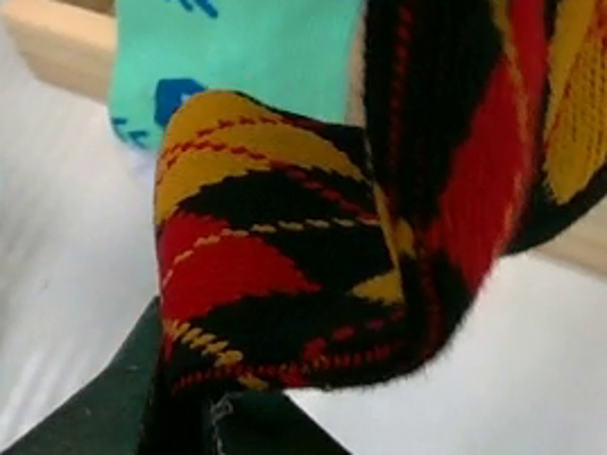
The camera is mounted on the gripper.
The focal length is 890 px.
Tell me if the spot at (x=19, y=125) is farther away than the spot at (x=325, y=252).
Answer:
yes
Is it the case that the spot at (x=91, y=250) is closer to the camera than the spot at (x=479, y=102)?
Answer:
no
Under 20cm from the camera, the spot at (x=297, y=349)?
Answer:
yes
